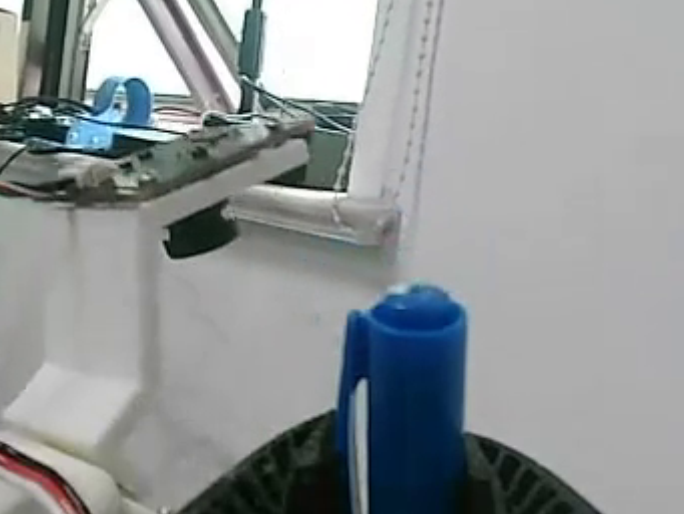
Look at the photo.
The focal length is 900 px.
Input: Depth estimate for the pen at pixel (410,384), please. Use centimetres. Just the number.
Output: 11.0
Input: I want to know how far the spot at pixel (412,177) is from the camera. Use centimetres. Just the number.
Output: 66.5
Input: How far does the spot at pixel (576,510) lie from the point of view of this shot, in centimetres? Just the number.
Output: 10.2
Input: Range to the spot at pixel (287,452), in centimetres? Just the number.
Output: 11.6
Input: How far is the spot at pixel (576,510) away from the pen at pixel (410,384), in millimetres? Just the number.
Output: 25
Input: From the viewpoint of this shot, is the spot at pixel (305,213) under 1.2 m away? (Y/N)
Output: Y.
